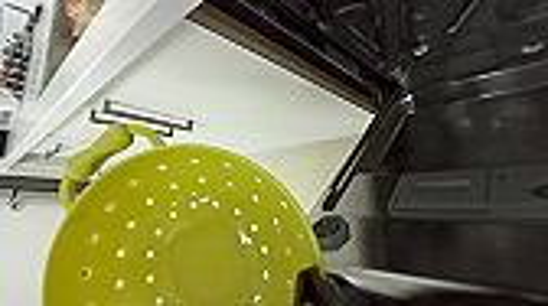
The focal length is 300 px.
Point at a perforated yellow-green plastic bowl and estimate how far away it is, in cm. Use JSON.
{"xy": [184, 232], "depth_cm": 18.3}
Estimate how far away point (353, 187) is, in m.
0.454
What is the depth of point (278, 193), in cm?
15.8
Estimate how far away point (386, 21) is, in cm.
66.8
